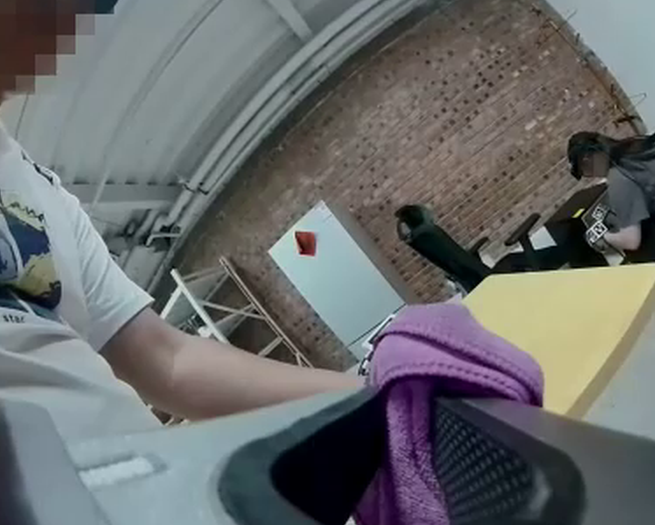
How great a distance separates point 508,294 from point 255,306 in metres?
2.312

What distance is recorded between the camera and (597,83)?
3.830 feet

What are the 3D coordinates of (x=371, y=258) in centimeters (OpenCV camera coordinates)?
(26.6, -2.2, 162.8)

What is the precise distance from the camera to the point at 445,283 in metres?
1.955

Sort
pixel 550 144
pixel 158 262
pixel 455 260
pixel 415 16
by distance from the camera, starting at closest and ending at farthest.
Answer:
pixel 455 260, pixel 550 144, pixel 415 16, pixel 158 262

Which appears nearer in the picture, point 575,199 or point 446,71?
point 575,199

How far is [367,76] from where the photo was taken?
191.2 centimetres

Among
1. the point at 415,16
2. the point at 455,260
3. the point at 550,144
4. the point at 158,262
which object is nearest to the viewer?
the point at 455,260

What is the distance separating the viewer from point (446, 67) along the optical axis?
1.657m

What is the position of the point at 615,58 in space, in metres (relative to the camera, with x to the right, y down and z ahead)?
(2.076, -1.674, 0.960)

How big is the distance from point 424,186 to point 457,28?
138.3 cm

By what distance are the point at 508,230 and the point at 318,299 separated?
4.895 feet

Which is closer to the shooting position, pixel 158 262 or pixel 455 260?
pixel 455 260

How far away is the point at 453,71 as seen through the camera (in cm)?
164.2

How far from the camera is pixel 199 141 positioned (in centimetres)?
233.5

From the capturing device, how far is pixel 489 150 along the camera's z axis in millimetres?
1655

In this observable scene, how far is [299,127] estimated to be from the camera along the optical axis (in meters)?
2.201

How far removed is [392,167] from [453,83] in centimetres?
83.7

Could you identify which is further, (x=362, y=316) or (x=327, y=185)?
(x=327, y=185)

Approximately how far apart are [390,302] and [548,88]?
2068 mm

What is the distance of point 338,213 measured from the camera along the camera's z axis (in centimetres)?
171.7

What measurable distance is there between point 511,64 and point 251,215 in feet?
8.406

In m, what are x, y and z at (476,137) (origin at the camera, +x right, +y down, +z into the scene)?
(1.073, -0.964, 1.674)
